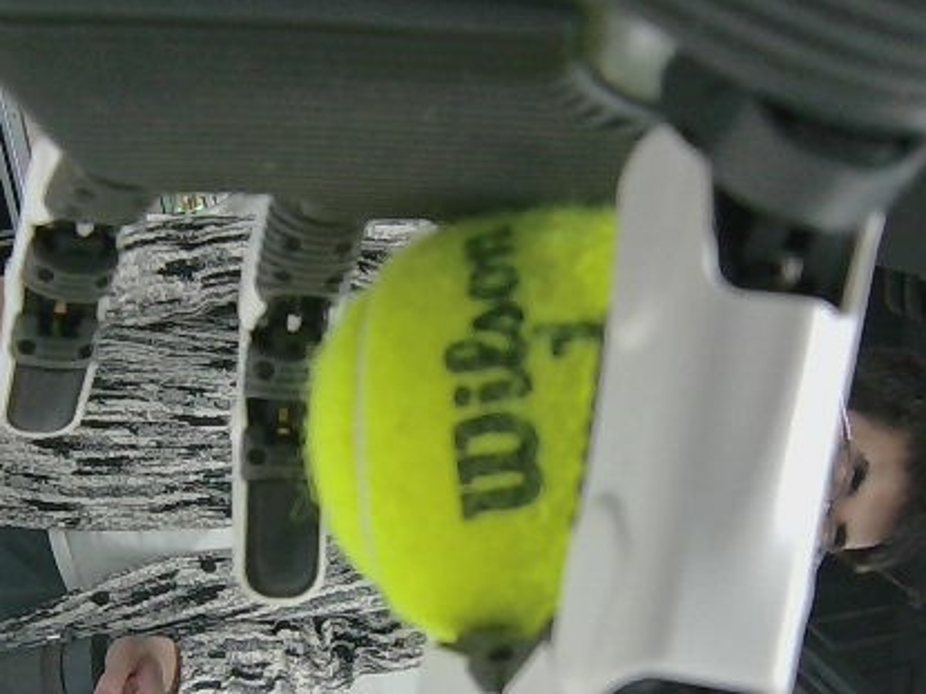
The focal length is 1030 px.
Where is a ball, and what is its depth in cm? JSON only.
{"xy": [454, 373], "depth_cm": 10.3}
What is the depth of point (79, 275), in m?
0.185
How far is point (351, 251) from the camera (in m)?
0.183
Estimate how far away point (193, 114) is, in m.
0.090
